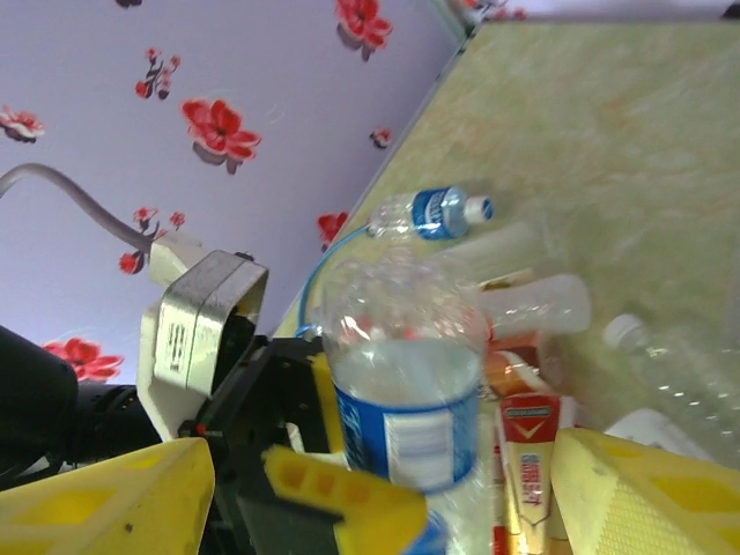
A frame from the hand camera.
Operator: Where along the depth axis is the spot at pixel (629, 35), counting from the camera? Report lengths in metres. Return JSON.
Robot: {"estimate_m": 0.520}
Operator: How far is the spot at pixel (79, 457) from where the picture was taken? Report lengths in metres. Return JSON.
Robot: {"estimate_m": 0.193}
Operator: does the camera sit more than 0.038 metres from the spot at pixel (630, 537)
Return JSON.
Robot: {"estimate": true}
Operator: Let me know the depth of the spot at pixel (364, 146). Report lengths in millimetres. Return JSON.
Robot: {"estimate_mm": 773}
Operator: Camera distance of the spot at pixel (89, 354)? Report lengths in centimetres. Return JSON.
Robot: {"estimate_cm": 66.8}
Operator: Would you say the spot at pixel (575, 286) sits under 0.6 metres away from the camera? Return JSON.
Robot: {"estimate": true}
